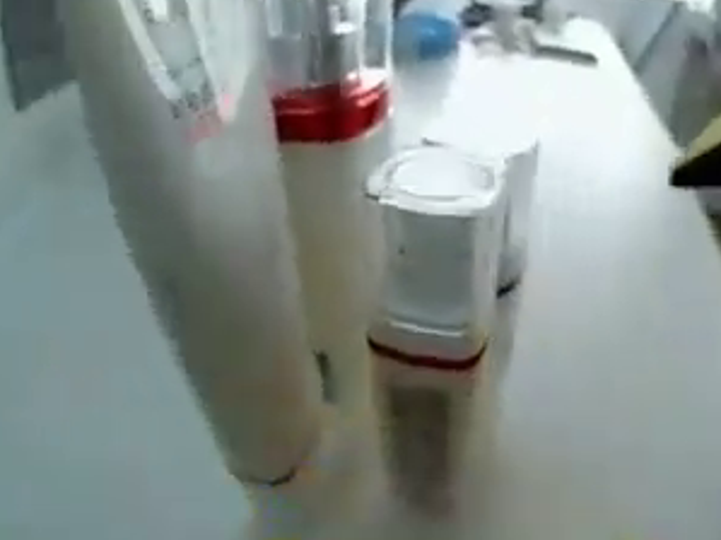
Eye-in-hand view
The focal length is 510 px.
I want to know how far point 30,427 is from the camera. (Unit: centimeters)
About 20.5 cm from the camera.

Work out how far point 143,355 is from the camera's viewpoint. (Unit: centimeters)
Looks like 24.0 cm.

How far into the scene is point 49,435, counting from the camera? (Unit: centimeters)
Around 20.1 cm.

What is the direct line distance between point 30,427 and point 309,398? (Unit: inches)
My estimate is 6.5 in.

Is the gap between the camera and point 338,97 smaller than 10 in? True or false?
True

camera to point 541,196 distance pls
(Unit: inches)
Looks like 13.7 in.

